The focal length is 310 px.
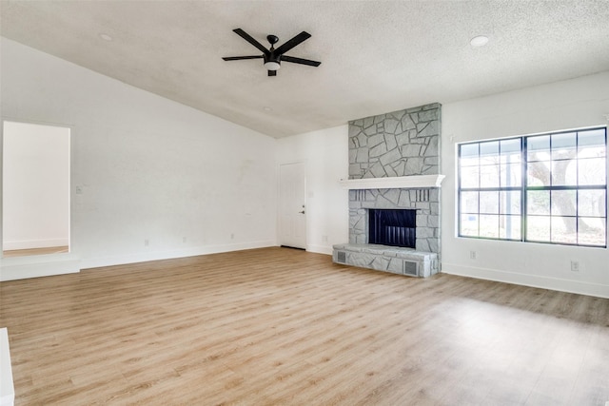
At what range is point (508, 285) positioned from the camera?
4469mm

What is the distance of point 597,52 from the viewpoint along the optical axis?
3.51m

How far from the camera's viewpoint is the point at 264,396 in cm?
192

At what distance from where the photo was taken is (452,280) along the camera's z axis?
4797mm

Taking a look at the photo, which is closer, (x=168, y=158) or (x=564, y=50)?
(x=564, y=50)

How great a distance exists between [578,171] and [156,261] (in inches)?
285

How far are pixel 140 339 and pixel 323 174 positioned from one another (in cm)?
526

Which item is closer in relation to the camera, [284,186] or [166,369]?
[166,369]

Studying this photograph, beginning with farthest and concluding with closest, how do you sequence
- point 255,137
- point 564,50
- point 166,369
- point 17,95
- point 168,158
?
1. point 255,137
2. point 168,158
3. point 17,95
4. point 564,50
5. point 166,369

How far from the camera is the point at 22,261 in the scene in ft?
16.4

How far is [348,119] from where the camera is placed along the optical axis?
6.41 m

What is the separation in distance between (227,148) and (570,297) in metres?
6.89

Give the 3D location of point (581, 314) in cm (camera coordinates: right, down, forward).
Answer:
(301, 121, 333)

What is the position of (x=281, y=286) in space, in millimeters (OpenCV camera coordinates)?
(-335, 1202, 4406)

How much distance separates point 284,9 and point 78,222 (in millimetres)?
5036

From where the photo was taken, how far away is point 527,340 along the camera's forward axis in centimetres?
271

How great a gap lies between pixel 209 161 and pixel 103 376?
18.3 feet

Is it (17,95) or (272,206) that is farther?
(272,206)

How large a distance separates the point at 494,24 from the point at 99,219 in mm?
6674

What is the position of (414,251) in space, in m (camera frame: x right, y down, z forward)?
(1.90, 0.84, 5.31)

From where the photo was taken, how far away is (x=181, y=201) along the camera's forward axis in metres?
6.73

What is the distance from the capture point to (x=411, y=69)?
423cm

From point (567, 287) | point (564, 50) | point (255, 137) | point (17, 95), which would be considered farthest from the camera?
point (255, 137)
